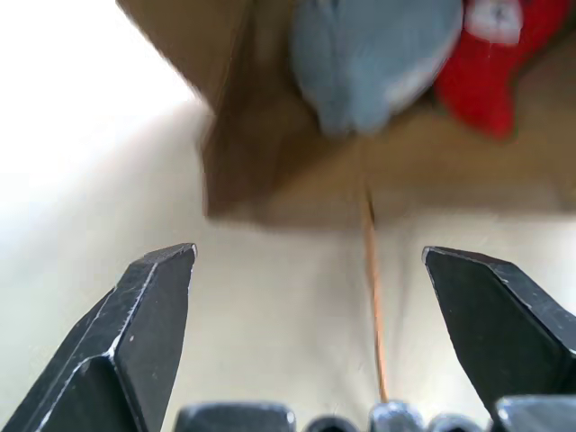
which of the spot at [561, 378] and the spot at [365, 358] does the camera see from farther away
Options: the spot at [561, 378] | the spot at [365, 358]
the spot at [365, 358]
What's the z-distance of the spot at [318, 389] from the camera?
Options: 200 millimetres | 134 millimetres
134 millimetres
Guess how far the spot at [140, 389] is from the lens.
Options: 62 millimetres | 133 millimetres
62 millimetres
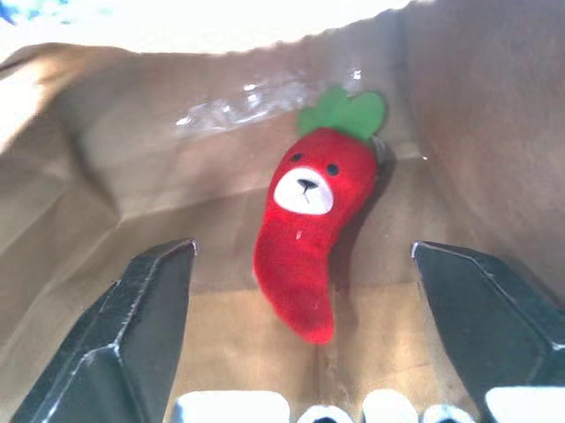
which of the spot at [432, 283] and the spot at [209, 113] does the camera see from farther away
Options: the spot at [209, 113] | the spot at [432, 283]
the spot at [209, 113]
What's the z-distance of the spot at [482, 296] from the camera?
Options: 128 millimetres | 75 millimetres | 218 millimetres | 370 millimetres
75 millimetres
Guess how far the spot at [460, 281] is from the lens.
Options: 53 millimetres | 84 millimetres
84 millimetres
